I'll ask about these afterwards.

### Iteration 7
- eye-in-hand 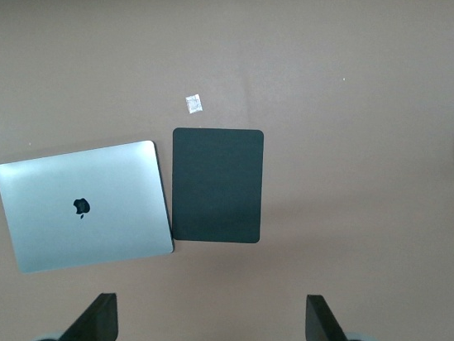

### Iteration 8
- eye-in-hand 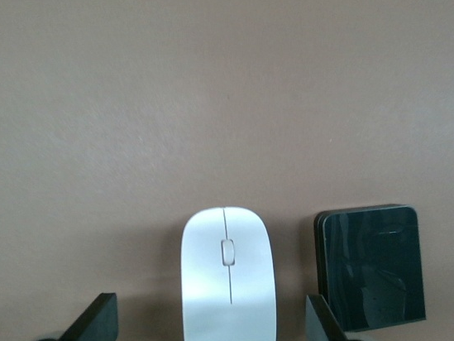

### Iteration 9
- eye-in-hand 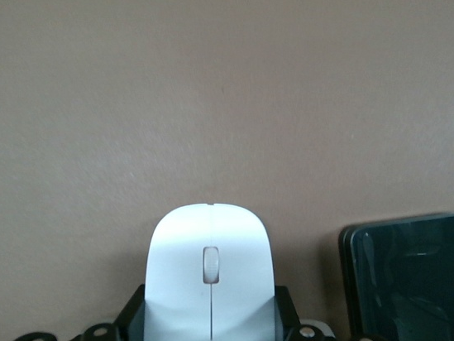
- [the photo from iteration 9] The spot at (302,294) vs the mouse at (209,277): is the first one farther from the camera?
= yes
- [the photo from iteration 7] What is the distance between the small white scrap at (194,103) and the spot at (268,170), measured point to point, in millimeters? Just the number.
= 178

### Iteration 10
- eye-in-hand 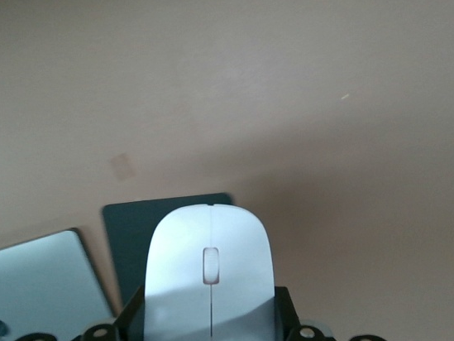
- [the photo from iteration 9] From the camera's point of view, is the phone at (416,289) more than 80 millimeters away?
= yes
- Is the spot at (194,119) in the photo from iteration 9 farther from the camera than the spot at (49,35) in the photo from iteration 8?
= no

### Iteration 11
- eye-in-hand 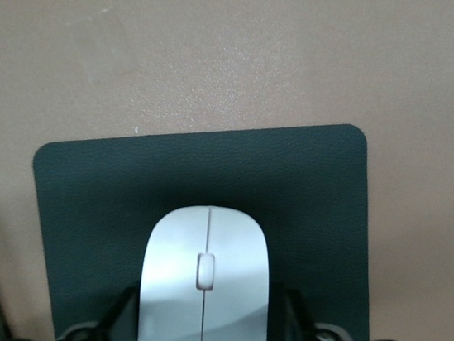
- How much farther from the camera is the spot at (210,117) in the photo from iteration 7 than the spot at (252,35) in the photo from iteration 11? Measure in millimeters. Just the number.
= 419
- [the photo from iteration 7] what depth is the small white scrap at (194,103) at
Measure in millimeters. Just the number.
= 574
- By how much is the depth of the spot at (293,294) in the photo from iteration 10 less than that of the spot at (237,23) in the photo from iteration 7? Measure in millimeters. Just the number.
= 166
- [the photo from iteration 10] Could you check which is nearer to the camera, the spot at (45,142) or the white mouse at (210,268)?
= white mouse at (210,268)
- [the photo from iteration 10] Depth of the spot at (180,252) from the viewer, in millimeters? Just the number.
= 142
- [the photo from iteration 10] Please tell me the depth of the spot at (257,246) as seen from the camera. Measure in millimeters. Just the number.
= 144
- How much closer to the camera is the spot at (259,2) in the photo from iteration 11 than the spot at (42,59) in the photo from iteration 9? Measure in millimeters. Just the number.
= 24
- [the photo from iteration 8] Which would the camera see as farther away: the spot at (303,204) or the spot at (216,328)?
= spot at (303,204)
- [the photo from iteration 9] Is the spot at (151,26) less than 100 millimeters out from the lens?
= no
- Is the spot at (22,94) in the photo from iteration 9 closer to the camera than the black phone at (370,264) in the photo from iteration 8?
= yes
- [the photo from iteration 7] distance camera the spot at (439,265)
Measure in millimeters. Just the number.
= 573
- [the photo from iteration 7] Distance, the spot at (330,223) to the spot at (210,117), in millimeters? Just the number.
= 290
